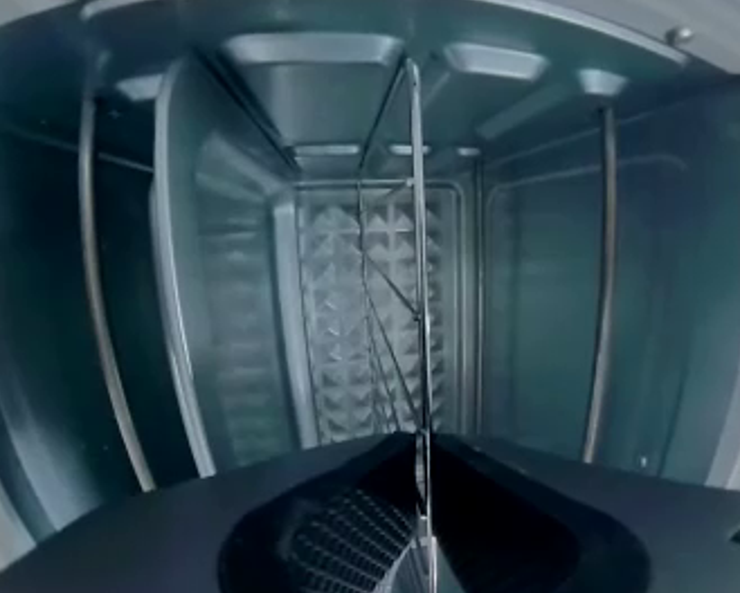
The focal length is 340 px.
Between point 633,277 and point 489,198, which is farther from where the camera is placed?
point 489,198

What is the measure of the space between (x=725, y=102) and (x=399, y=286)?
0.892 feet

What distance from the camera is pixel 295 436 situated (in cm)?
29.3

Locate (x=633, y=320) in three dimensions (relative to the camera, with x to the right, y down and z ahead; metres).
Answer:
(0.112, 0.013, 0.120)

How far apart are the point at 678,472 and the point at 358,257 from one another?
0.889ft

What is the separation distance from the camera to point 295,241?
0.279m

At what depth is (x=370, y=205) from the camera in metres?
0.294

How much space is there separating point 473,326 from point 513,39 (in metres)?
0.258

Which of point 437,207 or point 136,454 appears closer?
point 136,454

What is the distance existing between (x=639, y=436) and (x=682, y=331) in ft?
0.180

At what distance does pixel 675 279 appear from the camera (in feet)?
0.318

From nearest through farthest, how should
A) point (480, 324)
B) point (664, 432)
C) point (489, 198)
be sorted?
1. point (664, 432)
2. point (489, 198)
3. point (480, 324)

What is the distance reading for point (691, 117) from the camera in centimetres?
7.6

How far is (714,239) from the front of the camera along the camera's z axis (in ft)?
0.258

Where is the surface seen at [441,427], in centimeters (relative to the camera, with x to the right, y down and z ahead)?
(7.4, 14.2, 34.9)

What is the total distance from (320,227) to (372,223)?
46mm

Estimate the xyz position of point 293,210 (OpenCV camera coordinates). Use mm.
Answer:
(-64, -70, 273)

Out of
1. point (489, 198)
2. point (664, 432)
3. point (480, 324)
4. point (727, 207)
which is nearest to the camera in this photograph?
point (727, 207)

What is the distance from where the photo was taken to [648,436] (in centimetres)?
11.3

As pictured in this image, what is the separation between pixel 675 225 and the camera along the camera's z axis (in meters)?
0.093

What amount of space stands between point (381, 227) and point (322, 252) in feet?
0.185

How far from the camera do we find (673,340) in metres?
0.100
